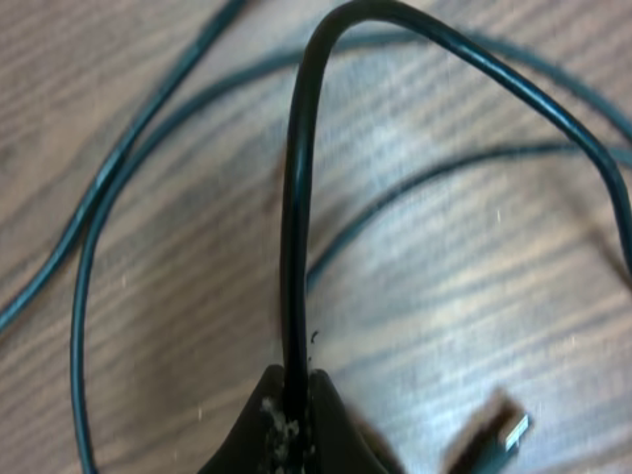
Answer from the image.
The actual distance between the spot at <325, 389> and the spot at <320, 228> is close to 3 inches.
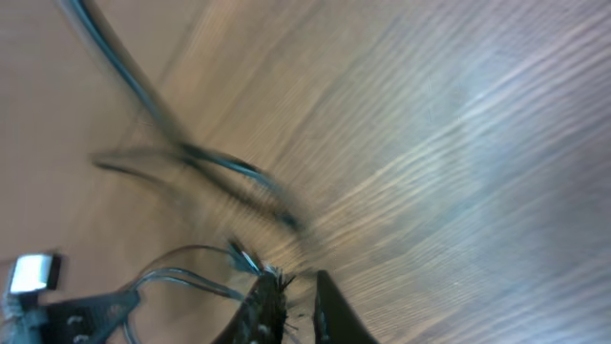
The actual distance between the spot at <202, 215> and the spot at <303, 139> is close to 10 inches.
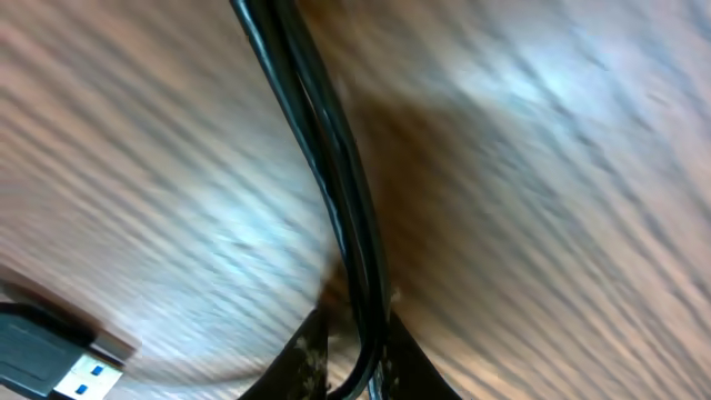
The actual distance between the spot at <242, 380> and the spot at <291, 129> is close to 3 inches.
